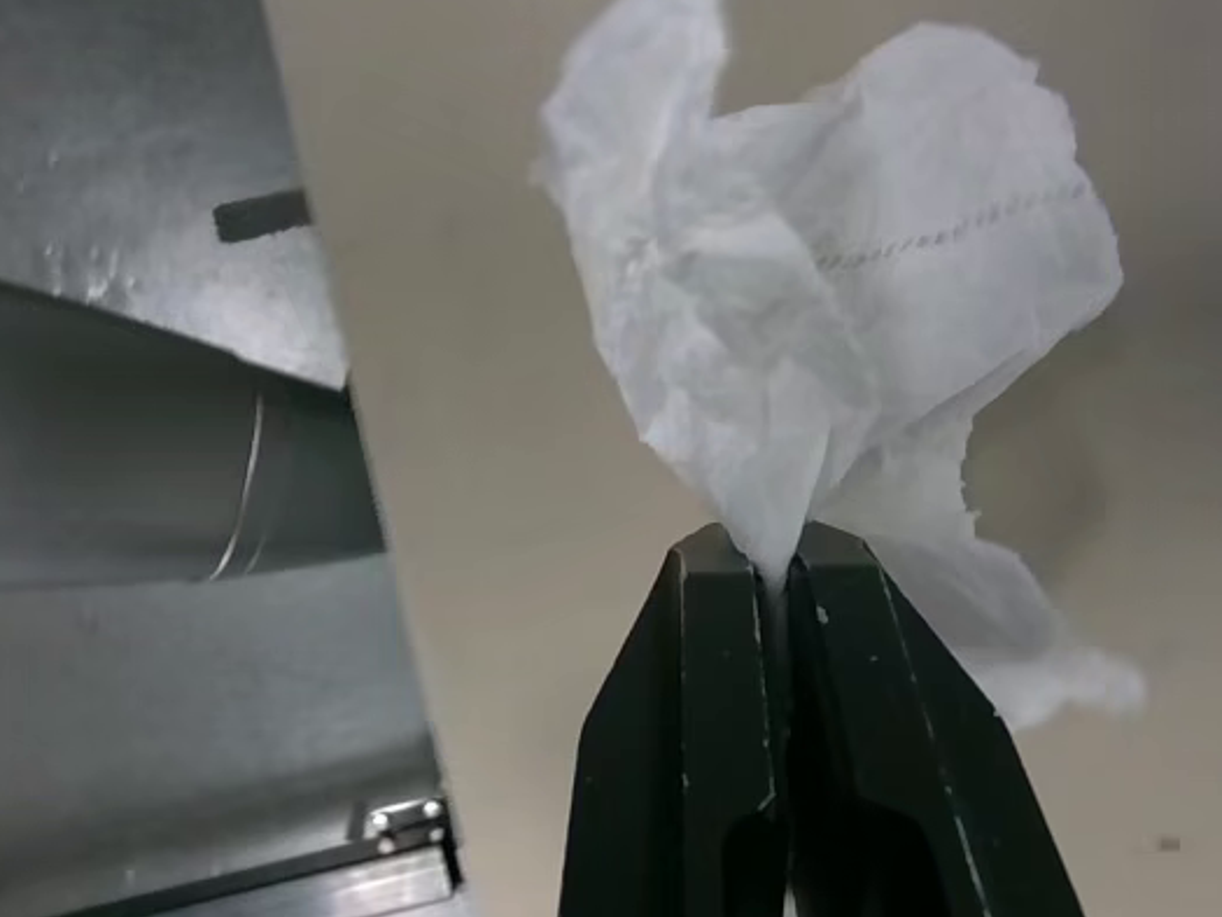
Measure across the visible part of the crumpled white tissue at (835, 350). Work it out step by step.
Actual size ≈ 5.8 cm
Edge pixels: (635, 424), (1115, 248)
Size in the image = √((1115 − 635)² + (424 − 248)²) = 511 px
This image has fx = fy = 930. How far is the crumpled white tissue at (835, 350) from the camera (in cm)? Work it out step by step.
Distance = focal length × actual size ÷ size in the image = 930 × 5.8 ÷ 511 = 10.6 cm
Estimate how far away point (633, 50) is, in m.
0.11
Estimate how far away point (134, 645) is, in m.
0.81
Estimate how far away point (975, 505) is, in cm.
12.1
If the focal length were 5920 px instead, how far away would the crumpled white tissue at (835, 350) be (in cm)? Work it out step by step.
Distance = focal length × actual size ÷ size in the image = 5920 × 5.8 ÷ 511 = 67.2 cm
